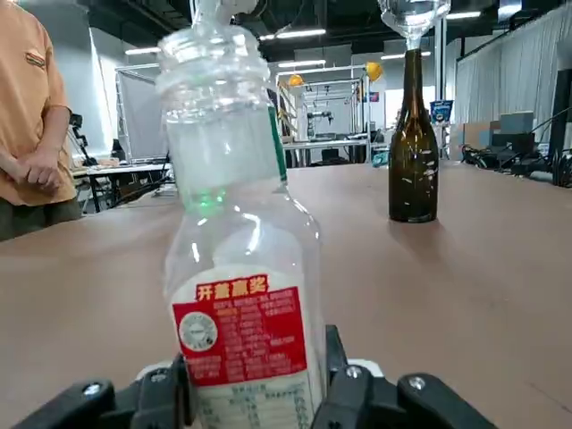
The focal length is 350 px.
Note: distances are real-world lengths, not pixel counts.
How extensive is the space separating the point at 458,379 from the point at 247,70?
0.23m

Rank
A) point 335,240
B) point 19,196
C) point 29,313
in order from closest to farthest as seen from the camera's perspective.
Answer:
point 29,313 → point 335,240 → point 19,196

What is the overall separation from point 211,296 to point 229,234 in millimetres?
20

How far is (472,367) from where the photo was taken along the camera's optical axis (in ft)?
0.79

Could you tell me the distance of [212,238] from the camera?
4.46 inches

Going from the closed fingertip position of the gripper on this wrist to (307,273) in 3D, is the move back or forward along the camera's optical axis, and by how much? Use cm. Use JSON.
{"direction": "back", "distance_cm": 4.3}

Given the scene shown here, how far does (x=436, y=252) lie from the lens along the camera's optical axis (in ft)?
1.53

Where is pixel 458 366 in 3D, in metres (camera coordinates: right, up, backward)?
(0.121, -0.107, -0.243)

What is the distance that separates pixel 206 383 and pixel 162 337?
21.9cm

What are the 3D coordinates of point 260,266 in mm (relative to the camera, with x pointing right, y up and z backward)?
(-8, -16, -107)

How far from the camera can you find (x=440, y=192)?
87.3 cm

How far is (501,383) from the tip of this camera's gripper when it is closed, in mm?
172

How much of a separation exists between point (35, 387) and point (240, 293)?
9.77 inches

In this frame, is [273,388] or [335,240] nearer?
[273,388]

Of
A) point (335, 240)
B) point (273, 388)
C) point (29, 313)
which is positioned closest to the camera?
point (273, 388)

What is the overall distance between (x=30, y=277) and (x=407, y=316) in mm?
496

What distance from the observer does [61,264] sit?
52.7 cm

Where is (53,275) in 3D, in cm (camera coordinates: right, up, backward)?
(-32.8, -8.4, -48.1)

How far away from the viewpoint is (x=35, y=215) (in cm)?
102.0

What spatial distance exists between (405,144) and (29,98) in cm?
103.4

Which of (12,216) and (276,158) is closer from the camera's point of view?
(276,158)

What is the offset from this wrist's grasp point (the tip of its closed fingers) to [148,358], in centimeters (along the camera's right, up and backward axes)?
(-10.3, -6.1, -12.2)

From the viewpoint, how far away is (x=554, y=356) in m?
0.25

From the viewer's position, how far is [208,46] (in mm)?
112

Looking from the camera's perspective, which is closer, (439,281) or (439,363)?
(439,363)

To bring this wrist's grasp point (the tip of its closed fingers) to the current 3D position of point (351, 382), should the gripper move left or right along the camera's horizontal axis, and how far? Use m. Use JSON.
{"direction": "right", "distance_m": 0.027}

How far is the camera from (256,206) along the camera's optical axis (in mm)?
116
